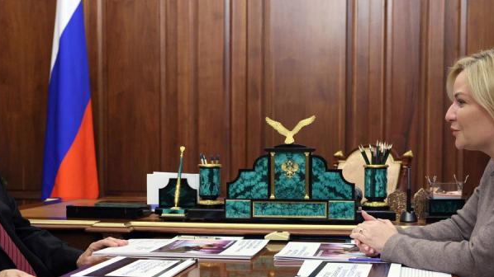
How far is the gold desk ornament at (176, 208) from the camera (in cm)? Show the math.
Edge pixels: (184, 145), (164, 218)
Actual span across the line of sight ≈ 31.8 cm
Span in pixels = √((184 - 164)² + (218 - 145)²) = 76 px
Focal length ≈ 660 px
Distance = focal length × actual span / span in pixels = 660 × 31.8 / 76 = 276.2 cm
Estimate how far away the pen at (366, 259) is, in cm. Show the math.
Edge pixels: (348, 259), (382, 260)
Actual span across the line of sight ≈ 9.7 cm
Span in pixels = √((382 - 348)² + (260 - 259)²) = 34 px
Distance = focal length × actual span / span in pixels = 660 × 9.7 / 34 = 188.3 cm
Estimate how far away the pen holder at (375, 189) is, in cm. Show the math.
Edge pixels: (375, 164), (374, 208)
Actual span across the line of sight ≈ 18.1 cm
Span in pixels = √((375 - 374)² + (208 - 164)²) = 44 px
Distance = focal length × actual span / span in pixels = 660 × 18.1 / 44 = 271.5 cm
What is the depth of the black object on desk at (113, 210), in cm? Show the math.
Edge pixels: (65, 210), (151, 210)
Actual span across the line of sight ≈ 36.2 cm
Span in pixels = 151 - 65 = 86 px
Distance = focal length × actual span / span in pixels = 660 × 36.2 / 86 = 277.8 cm
